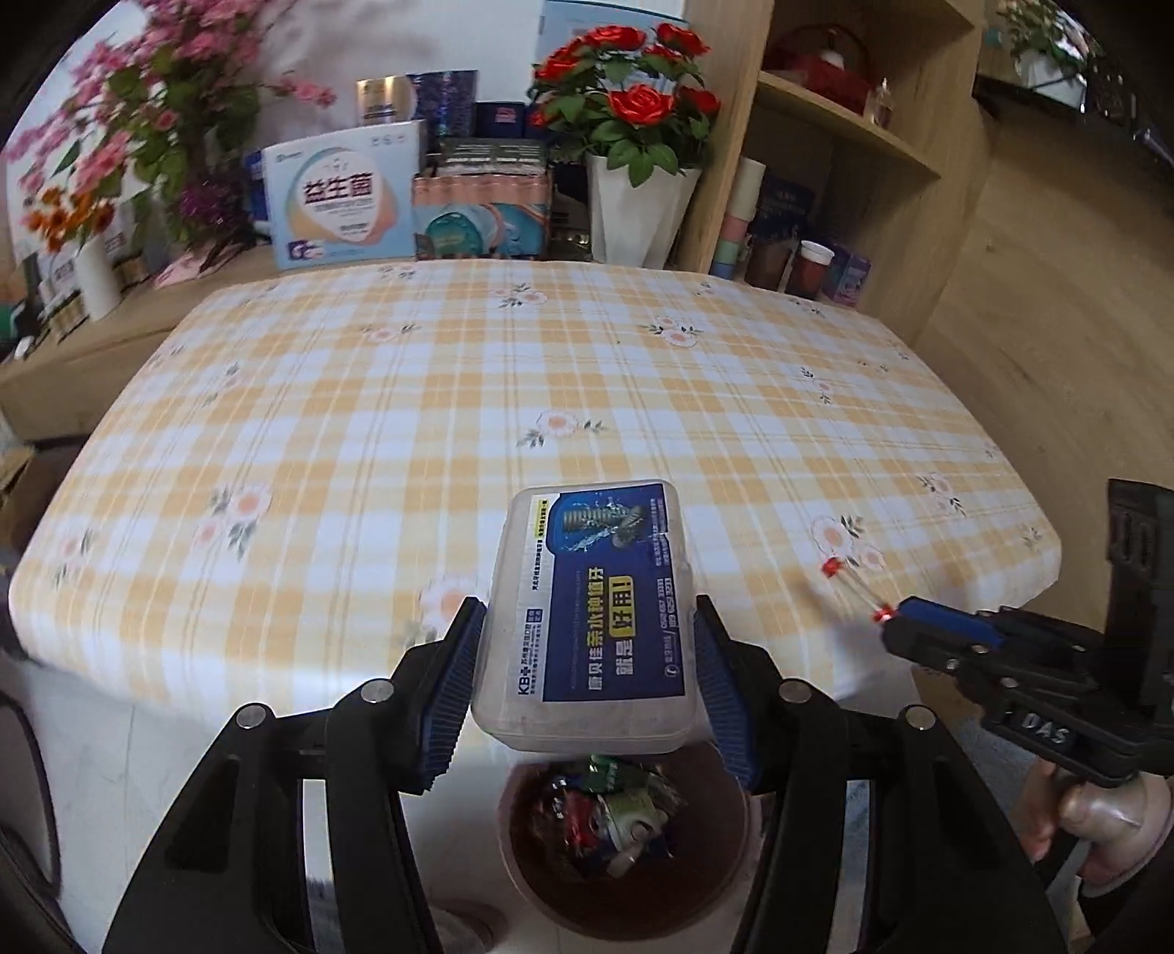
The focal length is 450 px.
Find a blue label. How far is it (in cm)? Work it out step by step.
Location: (613, 627)
Edges: (549, 600), (674, 589)
Apparent span = sqrt((674 - 549)^2 + (600 - 589)^2) = 125 px
Real span ≈ 3.2 cm
Depth = focal length * real span / apparent span = 450 * 3.2 / 125 = 11.5 cm
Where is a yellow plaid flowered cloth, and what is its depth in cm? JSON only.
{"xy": [287, 505], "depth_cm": 25.8}
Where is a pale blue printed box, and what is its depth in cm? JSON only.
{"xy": [336, 190], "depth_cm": 51.7}
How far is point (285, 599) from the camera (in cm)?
21.4
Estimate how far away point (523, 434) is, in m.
0.332
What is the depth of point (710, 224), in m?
0.574
